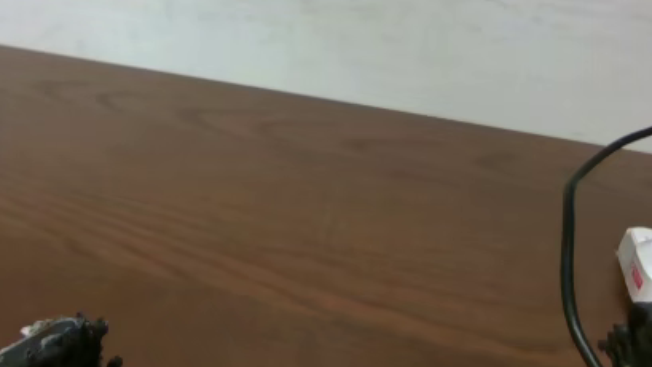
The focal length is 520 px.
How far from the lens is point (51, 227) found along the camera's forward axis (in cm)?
40.8

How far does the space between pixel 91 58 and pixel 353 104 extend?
14.88 inches

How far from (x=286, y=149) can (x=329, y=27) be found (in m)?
0.172

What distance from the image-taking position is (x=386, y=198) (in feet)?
1.516

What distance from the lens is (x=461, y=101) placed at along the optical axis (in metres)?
0.608

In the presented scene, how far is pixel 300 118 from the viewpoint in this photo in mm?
598

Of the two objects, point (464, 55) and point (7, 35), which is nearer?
point (464, 55)

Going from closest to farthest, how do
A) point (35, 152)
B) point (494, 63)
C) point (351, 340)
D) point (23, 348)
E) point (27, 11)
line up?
point (23, 348), point (351, 340), point (35, 152), point (494, 63), point (27, 11)

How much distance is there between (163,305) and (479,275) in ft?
0.729

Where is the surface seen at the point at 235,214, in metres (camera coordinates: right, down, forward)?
(-0.074, 0.026, 0.432)

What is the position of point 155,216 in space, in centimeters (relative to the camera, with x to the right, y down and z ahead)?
(-13.8, 2.6, 42.5)

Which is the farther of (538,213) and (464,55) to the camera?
(464,55)

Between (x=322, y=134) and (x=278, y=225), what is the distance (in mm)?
171

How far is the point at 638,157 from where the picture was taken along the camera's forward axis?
55.0 cm

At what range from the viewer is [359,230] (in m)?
0.421

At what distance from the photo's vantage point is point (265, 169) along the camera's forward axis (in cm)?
49.5

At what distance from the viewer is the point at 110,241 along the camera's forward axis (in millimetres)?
396

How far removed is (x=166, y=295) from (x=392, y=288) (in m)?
0.154

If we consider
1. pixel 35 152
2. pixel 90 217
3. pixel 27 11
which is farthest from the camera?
pixel 27 11

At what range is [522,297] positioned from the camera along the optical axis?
35.9 centimetres

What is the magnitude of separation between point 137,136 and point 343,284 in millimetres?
300

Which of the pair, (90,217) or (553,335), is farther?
(90,217)

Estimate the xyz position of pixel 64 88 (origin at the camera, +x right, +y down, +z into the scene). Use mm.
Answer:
(-321, -117, 645)
